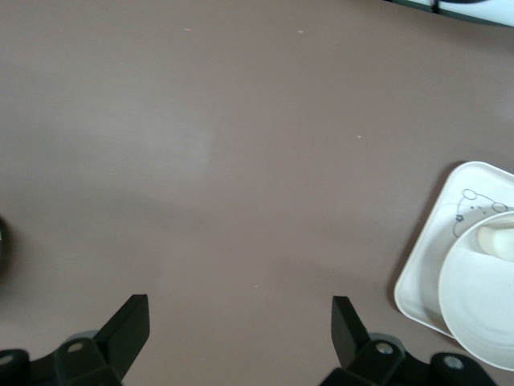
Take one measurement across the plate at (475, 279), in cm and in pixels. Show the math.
True size ≈ 16.3 cm
Edges: (476, 224), (476, 355)
Size in pixels = 355 - 224 = 131 px
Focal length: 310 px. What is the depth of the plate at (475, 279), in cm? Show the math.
Depth = focal length · true size / size in pixels = 310 · 16.3 / 131 = 38.6 cm
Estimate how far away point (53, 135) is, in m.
0.443
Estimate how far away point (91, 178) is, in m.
0.441
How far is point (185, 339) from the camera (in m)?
0.439
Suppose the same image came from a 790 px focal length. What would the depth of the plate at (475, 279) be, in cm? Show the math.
Depth = focal length · true size / size in pixels = 790 · 16.3 / 131 = 98.3 cm
